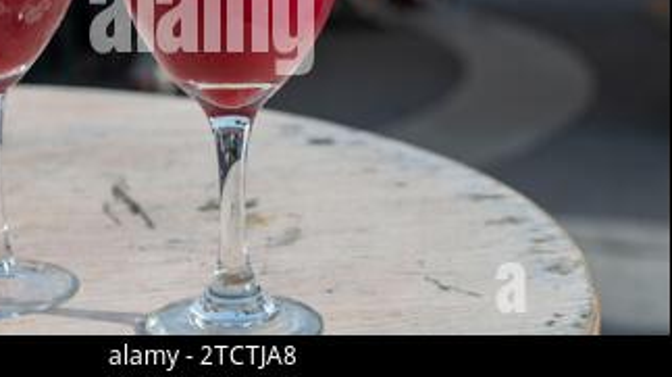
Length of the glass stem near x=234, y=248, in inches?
Roughly 3.0 inches at its longest.
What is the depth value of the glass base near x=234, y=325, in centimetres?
Looks like 82.2 centimetres.
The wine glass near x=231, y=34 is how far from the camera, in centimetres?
It's roughly 81.7 centimetres from the lens.
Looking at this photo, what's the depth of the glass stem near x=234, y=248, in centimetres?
It's roughly 82.4 centimetres from the lens.
